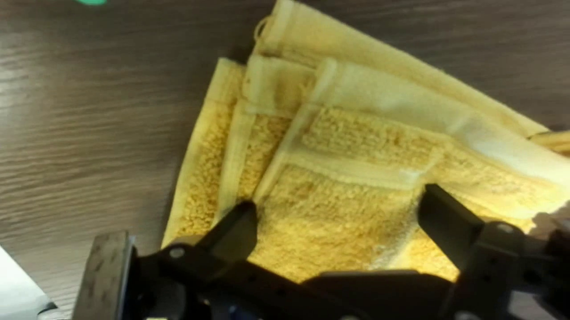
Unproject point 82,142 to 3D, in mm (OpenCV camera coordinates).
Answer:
(-71, -6, 116)

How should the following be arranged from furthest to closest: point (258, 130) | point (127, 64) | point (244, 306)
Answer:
point (258, 130)
point (127, 64)
point (244, 306)

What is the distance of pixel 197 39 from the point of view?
10.1 centimetres

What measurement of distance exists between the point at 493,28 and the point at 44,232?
0.624ft

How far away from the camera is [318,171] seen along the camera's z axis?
13.0cm

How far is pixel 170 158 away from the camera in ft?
0.411

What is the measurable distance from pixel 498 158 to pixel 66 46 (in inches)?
6.40

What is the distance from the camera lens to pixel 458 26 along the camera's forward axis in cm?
11.0

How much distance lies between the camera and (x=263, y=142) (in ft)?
0.409

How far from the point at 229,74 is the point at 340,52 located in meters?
0.038

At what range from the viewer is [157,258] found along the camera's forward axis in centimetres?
10.1

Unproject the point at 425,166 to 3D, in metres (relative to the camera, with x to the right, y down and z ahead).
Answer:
(0.058, 0.002, 0.135)

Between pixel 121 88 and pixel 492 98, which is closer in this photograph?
pixel 121 88

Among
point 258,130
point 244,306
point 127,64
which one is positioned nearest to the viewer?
point 244,306

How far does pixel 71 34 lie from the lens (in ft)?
0.310

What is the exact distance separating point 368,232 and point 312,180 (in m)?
0.040

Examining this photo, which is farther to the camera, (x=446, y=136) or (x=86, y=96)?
(x=446, y=136)

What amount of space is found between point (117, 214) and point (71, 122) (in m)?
0.045

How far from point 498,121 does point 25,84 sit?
0.170 metres

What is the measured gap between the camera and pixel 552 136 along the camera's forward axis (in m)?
0.139

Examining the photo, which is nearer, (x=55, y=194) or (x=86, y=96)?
(x=86, y=96)

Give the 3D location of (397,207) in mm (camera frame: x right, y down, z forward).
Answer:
(50, 21, 143)

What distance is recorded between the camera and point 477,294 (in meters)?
0.078
